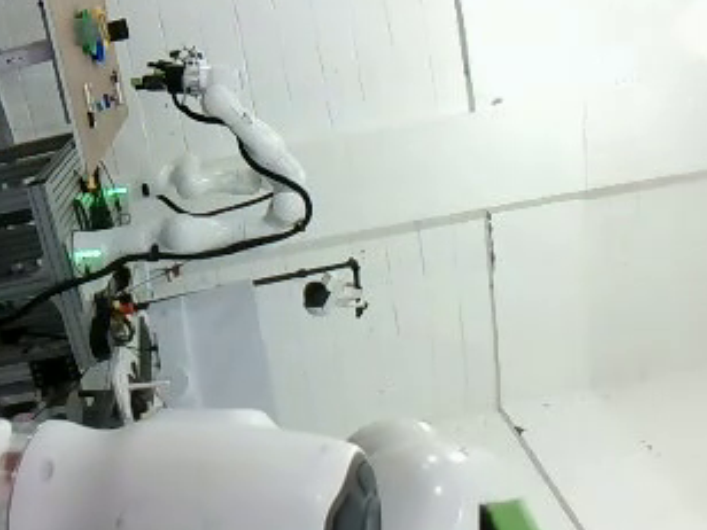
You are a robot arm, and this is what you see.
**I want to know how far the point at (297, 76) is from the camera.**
4084 mm

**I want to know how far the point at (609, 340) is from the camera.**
4772 mm

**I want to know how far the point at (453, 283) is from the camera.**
4539 mm

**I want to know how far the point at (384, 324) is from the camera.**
4562 mm

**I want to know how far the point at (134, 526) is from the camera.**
264 mm

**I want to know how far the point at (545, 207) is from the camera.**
4474 mm

